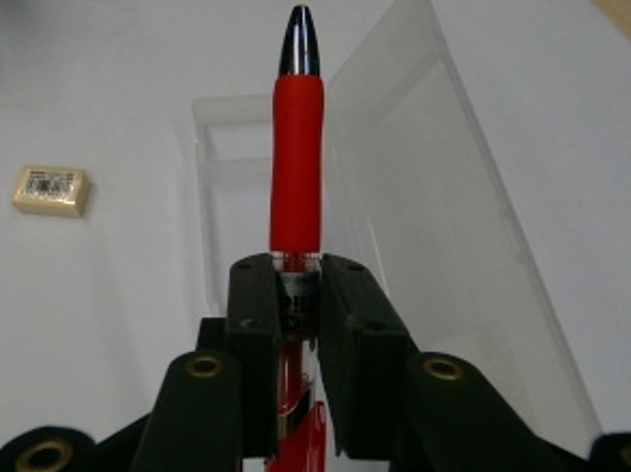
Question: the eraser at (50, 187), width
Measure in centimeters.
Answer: 2.3 centimeters

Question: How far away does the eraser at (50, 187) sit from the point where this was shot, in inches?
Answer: 9.0 inches

